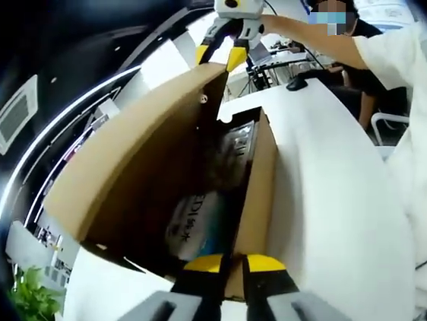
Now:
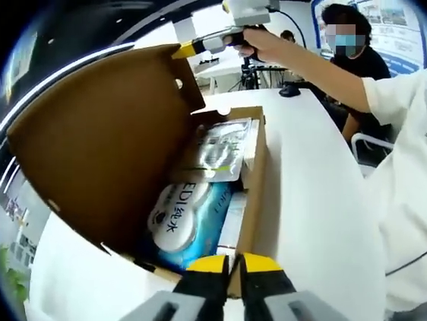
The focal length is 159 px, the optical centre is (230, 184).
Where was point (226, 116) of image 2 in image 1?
[230, 123]
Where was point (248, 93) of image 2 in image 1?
[257, 95]
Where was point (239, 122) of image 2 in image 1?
[243, 126]
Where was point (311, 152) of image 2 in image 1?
[323, 142]
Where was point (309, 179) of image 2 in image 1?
[323, 170]
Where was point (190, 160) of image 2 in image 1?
[199, 172]
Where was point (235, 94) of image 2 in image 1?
[242, 99]
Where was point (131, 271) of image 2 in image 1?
[158, 282]
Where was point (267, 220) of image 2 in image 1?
[282, 220]
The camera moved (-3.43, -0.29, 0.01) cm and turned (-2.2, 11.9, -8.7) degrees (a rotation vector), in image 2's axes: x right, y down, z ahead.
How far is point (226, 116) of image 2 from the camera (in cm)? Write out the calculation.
In image 1: (230, 123)
Lens distortion: too large to triangulate
Depth by eye ≈ 29.9 cm
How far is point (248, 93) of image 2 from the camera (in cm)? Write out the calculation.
In image 1: (257, 95)
Lens distortion: too large to triangulate
Depth by eye ≈ 63.8 cm
